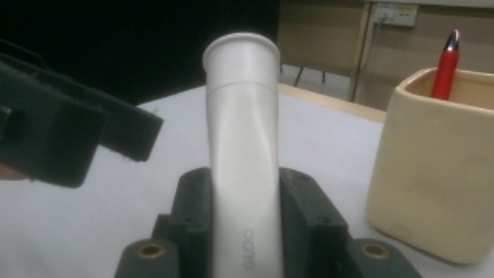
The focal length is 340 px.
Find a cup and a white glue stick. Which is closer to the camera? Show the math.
Cup: pixel (463, 146), depth: about 19.4 cm
White glue stick: pixel (239, 60), depth: about 9.1 cm
Comparison: 9.1 < 19.4
Closer: white glue stick
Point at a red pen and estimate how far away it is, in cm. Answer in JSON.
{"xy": [449, 58], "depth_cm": 24.0}
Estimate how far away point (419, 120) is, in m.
0.206
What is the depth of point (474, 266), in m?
0.235
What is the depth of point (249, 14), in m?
1.352
